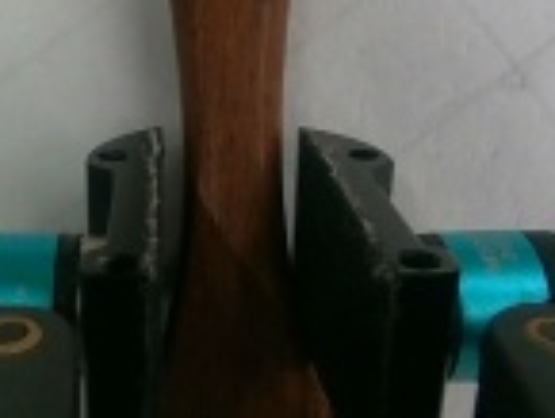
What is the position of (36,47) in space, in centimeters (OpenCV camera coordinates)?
(-3.2, -2.2, 10.8)

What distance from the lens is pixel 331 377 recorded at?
3.34 inches

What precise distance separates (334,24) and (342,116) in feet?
0.041

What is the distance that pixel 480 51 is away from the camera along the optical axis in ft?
0.381

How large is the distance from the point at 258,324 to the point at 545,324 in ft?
0.105

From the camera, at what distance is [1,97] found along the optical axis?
0.107 m

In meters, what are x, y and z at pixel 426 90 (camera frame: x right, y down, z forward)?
(0.019, -0.016, 0.115)

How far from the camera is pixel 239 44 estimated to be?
92mm

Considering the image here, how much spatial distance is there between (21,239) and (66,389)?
0.062 feet

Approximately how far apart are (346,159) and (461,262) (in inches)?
0.68

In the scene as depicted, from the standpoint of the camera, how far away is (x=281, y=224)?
0.309 feet

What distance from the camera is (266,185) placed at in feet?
0.304

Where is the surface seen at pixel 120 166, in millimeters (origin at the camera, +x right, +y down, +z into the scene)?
(-16, -4, 84)

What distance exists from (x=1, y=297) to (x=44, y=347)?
0.011m

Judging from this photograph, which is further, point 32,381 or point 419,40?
point 419,40

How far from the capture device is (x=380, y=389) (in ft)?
0.238

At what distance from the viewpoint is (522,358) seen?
0.066m

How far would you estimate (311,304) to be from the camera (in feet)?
0.293
